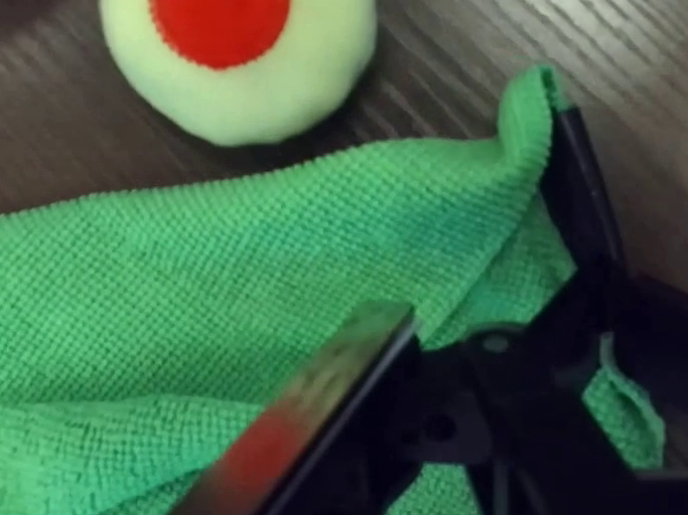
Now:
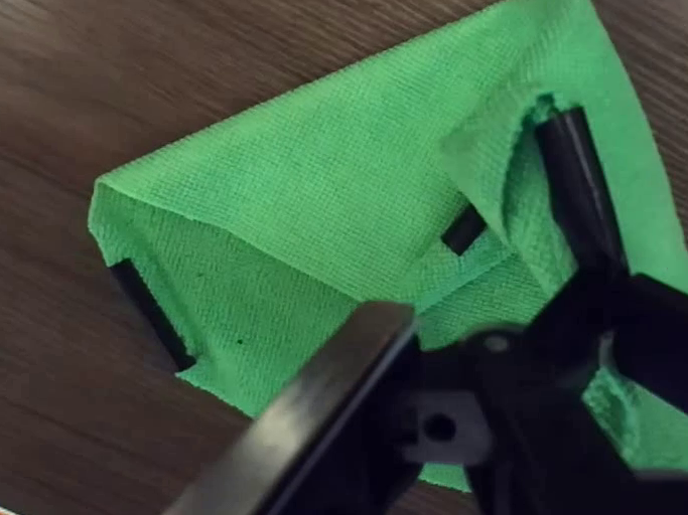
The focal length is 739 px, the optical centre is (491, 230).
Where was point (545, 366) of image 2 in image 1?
on the gripper
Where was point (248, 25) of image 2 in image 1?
out of view
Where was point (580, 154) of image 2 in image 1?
moved
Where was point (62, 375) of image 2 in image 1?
out of view
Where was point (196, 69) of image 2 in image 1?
out of view
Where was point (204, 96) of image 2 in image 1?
out of view
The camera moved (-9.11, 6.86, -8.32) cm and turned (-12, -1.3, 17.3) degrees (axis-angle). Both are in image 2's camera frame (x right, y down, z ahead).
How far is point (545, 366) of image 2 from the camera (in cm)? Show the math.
In image 1: it moves with the camera, so can't triangulate
Depth by eye ≈ 11.7 cm
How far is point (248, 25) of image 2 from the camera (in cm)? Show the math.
In image 1: out of view, so can't triangulate
Depth by eye ≈ 27.3 cm
